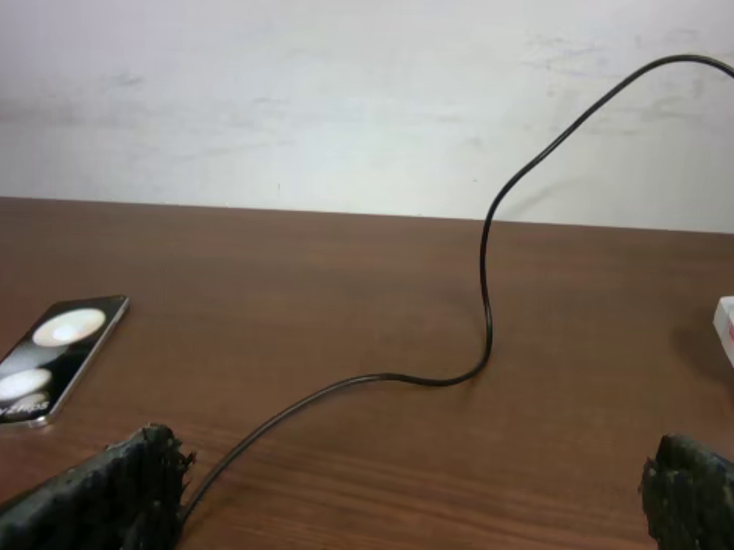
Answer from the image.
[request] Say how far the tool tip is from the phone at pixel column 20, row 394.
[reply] 403 mm
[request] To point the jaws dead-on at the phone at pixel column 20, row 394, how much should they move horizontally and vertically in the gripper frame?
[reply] 297 mm to the left; 162 mm down
